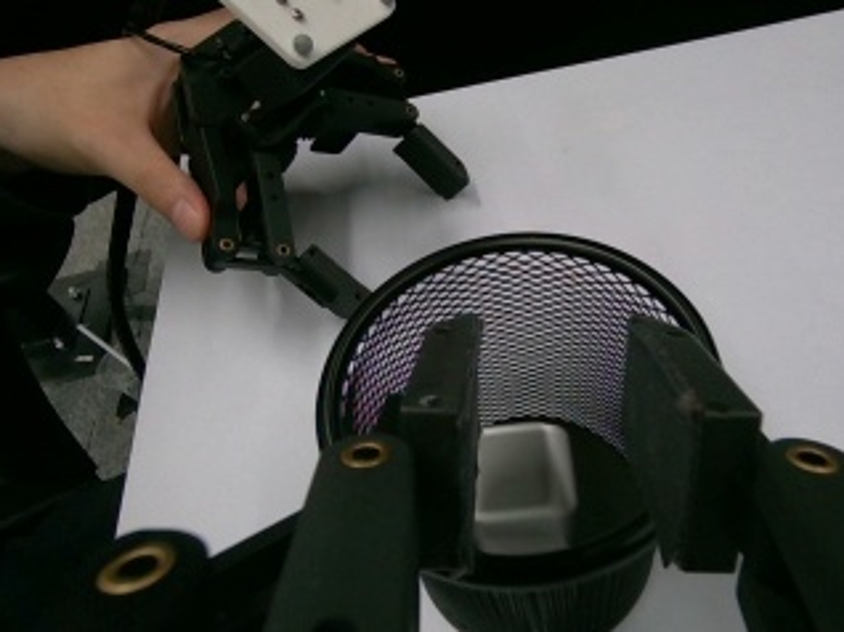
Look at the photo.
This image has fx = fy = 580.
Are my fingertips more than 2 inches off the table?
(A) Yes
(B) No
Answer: (A) Yes
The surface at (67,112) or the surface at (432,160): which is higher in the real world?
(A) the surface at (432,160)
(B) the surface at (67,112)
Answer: (B) the surface at (67,112)
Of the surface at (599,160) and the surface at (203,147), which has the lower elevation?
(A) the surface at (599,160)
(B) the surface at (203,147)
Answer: (A) the surface at (599,160)
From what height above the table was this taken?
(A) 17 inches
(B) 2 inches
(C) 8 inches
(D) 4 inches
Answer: (C) 8 inches
